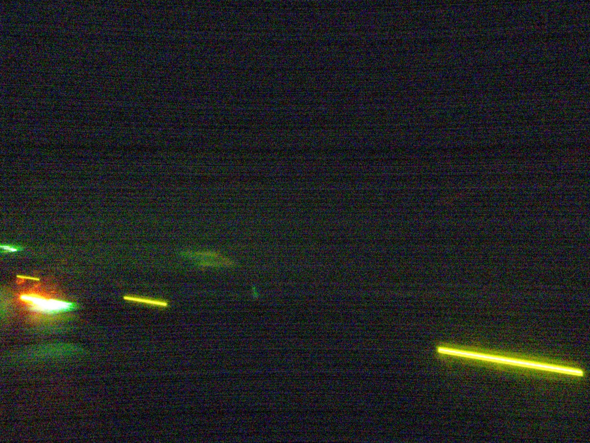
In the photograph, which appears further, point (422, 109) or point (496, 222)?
point (422, 109)

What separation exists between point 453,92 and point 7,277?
655cm

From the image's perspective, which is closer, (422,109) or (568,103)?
(568,103)

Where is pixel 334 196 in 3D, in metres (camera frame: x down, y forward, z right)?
(-0.15, 2.30, 0.25)

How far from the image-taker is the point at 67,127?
4.09 metres

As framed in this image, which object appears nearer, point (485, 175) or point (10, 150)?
point (485, 175)

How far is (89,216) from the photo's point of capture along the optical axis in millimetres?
3834

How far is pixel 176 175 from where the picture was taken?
311 centimetres

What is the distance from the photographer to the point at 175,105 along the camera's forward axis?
10.4 ft

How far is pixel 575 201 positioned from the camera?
1655mm

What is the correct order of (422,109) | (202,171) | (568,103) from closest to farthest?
(568,103) < (422,109) < (202,171)

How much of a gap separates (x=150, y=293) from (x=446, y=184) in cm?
259

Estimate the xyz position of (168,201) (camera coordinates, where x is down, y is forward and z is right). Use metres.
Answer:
(-0.16, 3.14, -1.09)

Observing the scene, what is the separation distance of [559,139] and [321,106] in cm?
134

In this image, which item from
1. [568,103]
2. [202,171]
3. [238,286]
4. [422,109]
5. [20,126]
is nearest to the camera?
[568,103]

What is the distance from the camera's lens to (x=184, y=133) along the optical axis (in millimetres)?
3049

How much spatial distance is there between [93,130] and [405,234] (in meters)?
3.38

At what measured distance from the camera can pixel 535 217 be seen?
1.72 meters

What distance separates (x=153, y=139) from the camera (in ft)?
10.6

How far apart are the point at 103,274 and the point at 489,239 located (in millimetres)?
3426

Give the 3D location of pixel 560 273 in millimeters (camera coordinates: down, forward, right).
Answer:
(232, 1661, 1238)

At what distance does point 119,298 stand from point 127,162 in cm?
126

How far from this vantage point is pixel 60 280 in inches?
175
